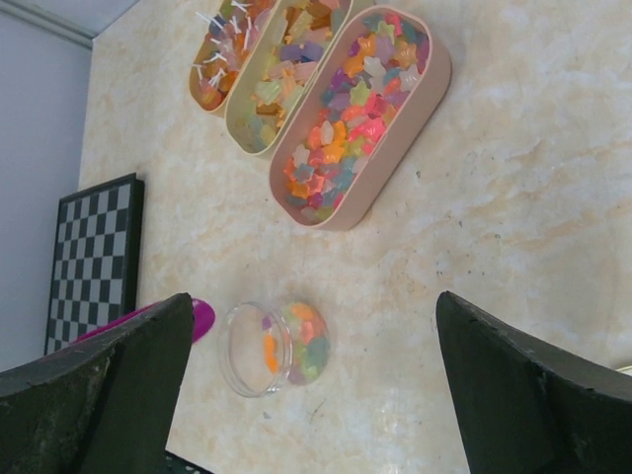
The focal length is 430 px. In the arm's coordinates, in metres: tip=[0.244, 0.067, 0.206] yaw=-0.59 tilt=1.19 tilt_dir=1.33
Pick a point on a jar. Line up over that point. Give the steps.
Jar: pixel (275, 345)
Spot straight below the gripper: (502, 311)
Offset right in the image ~ -0.171 m
Offset up in the image ~ -0.025 m
Image right, in the arm's axes = (cos(yaw), sin(yaw)) = (cos(-0.59), sin(-0.59)) = (0.831, -0.556)
Image up, in the arm's axes = (-sin(yaw), cos(yaw)) = (0.556, 0.831)
Move = offset right * image right + offset up * image up = -0.171 * (0.831, -0.556) + (-0.025) * (0.556, 0.831) = (-0.156, 0.074) m
Target = tip + move = (0.244, 0.067) + (-0.156, 0.074) = (0.088, 0.141) m
Length of the move = sqrt((-0.156)**2 + 0.074**2) = 0.173 m
Already lined up (within 0.02 m)? 0.173 >= 0.02, so no
